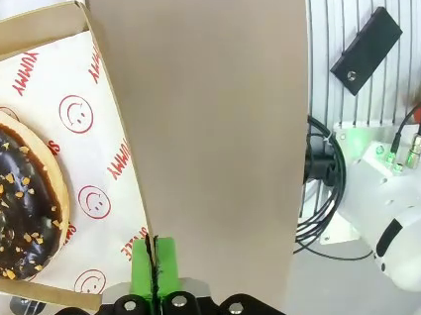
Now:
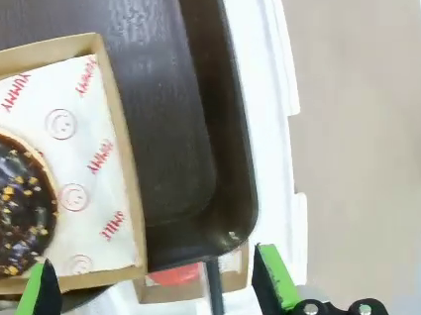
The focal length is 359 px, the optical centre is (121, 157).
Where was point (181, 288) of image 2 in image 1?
hidden
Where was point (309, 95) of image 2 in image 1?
[126, 102]
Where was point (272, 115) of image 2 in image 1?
hidden
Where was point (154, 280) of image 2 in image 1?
out of view
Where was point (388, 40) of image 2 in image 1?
[243, 49]
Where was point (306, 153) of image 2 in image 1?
hidden
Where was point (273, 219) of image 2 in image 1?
hidden
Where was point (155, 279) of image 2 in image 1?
out of view
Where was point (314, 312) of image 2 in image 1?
on the gripper
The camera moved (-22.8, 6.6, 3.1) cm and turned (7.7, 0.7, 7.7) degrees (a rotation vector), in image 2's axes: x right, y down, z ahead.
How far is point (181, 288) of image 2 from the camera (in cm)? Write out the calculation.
In image 1: hidden, so can't triangulate
Depth by eye ≈ 43.0 cm
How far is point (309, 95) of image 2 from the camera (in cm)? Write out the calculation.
In image 1: (126, 102)
Lens distortion: too large to triangulate
Depth by eye ≈ 38.4 cm
